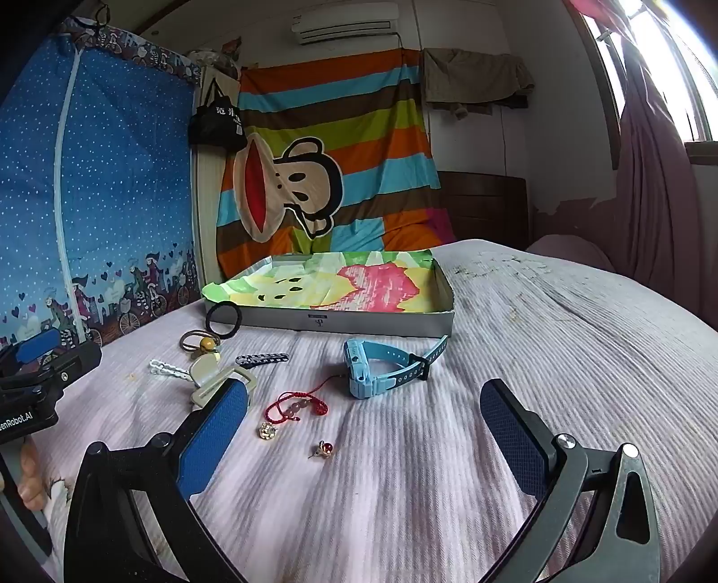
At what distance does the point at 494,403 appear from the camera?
9.5cm

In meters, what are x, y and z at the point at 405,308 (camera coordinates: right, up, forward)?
(0.066, -0.009, 0.400)

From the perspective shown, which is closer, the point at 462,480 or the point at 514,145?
the point at 462,480

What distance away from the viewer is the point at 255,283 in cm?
49.2

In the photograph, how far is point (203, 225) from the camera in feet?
4.205

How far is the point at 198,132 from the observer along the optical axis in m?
0.988

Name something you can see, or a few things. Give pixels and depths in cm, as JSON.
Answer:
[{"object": "pink bedspread", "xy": [449, 449], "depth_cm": 16.5}, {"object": "box", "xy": [359, 324], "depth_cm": 32.7}]

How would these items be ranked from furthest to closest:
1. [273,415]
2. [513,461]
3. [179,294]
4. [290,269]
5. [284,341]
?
[179,294] → [290,269] → [284,341] → [273,415] → [513,461]

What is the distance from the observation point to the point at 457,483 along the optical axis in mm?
139

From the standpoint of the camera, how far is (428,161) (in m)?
1.516

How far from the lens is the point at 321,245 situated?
56.01 inches

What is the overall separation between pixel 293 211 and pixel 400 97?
1.062 meters

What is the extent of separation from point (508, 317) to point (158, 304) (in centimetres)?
116.9

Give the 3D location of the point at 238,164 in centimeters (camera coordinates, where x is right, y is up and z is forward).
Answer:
(-72.4, 82.1, 137.8)

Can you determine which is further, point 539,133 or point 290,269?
point 539,133

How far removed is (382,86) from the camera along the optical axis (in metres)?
1.438

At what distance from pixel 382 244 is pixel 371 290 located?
3.081 ft

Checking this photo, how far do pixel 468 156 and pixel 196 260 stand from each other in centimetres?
176.0
